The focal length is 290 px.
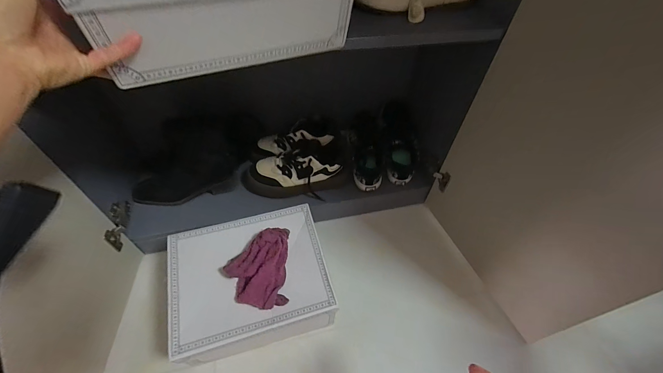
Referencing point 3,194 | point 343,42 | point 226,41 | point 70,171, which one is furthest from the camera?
point 70,171

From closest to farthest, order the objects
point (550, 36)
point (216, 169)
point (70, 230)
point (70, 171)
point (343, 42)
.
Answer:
point (343, 42), point (70, 230), point (70, 171), point (550, 36), point (216, 169)

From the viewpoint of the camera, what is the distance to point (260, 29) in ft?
1.120

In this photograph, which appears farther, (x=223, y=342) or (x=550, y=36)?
(x=550, y=36)

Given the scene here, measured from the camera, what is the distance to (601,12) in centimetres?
54.4

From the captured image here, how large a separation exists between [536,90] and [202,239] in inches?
31.03

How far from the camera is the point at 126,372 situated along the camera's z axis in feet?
1.856

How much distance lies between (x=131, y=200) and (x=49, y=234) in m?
0.231

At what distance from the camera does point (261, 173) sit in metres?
0.726

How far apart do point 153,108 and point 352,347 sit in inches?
27.25

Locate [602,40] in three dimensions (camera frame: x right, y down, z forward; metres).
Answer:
(0.503, -0.270, 0.536)

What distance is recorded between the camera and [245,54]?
0.360 m

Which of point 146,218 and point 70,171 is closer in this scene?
point 70,171

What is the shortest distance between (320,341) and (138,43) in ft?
1.930

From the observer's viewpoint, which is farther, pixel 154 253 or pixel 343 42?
pixel 154 253

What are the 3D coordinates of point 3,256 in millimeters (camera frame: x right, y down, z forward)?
(-247, 53, 218)

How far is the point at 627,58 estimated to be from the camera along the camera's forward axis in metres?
0.495

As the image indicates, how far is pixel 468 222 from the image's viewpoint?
0.731 meters

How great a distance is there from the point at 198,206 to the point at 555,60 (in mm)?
904

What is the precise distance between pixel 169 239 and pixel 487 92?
812mm

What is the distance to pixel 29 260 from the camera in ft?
1.332

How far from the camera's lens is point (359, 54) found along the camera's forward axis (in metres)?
0.800

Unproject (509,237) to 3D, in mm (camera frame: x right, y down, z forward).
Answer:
(385, 111, 627)
